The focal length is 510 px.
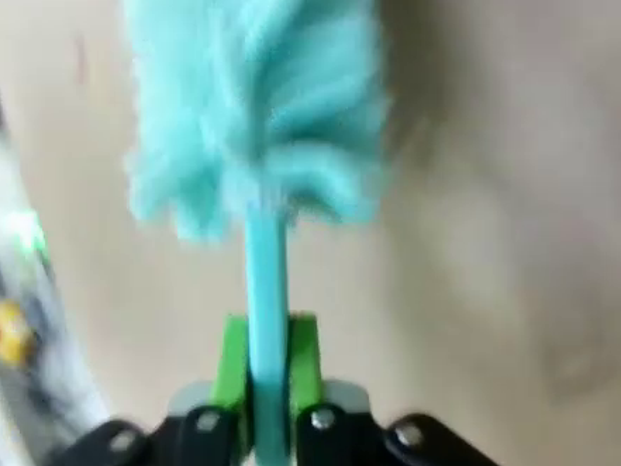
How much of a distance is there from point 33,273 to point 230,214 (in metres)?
0.644

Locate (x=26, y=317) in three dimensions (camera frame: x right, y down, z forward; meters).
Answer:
(-0.467, 0.146, 0.743)

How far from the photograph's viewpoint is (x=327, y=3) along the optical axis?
0.110 meters

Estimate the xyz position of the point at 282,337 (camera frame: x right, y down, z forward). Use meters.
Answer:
(-0.007, 0.025, 0.120)

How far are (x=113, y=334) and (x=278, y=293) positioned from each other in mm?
291

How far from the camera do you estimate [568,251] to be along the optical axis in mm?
176

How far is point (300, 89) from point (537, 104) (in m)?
0.111

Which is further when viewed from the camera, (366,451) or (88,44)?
(88,44)

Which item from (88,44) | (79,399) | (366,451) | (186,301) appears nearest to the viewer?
(366,451)

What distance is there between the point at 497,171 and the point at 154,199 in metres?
0.131

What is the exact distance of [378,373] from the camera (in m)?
0.232

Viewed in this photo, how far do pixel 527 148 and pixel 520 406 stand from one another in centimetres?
10.4

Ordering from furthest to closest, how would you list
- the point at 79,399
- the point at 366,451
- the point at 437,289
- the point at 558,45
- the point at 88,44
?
the point at 79,399
the point at 88,44
the point at 437,289
the point at 558,45
the point at 366,451

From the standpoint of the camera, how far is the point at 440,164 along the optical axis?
0.664 feet

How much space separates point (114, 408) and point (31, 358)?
514 mm

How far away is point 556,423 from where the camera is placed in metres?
0.183

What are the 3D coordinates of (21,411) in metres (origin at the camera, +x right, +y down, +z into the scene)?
(-0.501, 0.324, 0.759)

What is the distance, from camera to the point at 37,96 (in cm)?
40.0

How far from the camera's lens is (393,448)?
9.2 centimetres

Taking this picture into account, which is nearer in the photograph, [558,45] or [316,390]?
[316,390]

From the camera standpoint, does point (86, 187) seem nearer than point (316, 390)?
No

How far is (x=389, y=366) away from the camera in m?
0.228

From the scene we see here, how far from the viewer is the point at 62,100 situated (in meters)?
0.371
